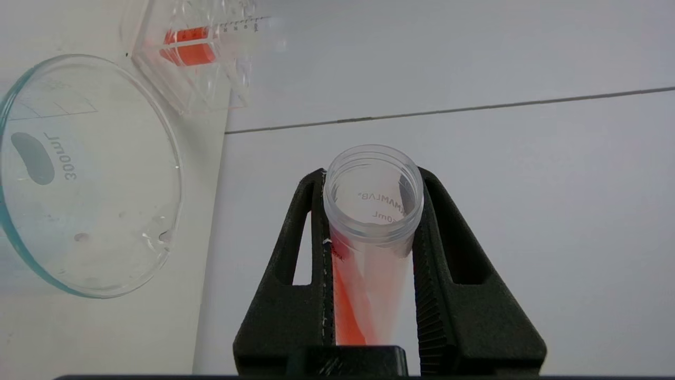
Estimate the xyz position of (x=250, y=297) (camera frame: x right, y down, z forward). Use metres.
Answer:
(-0.096, 0.111, 0.370)

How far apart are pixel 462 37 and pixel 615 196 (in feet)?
0.90

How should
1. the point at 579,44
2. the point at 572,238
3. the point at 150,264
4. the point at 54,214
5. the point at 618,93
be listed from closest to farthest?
the point at 54,214 → the point at 150,264 → the point at 572,238 → the point at 618,93 → the point at 579,44

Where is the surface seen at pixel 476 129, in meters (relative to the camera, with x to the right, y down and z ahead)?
(0.166, -0.080, 0.418)

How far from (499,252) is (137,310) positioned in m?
0.34

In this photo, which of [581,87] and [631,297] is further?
[581,87]

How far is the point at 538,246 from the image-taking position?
0.36 meters

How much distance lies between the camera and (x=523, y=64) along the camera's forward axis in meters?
0.44

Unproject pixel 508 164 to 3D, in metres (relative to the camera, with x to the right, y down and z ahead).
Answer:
(0.194, -0.035, 0.394)

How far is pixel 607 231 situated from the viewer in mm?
351

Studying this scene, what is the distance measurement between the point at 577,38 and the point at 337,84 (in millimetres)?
318

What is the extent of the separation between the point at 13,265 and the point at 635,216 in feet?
1.67

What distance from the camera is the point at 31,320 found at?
0.18 m

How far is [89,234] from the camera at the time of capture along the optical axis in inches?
8.97

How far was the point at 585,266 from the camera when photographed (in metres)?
0.34

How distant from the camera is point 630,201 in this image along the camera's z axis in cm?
35.8

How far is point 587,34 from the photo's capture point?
44.2 cm

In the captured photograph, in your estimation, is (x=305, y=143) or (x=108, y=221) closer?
(x=108, y=221)

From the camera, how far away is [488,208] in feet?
1.24

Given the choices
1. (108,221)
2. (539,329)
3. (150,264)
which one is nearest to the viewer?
(108,221)

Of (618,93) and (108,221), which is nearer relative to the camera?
(108,221)

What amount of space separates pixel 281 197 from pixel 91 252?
214mm

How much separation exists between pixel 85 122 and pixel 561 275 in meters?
0.43
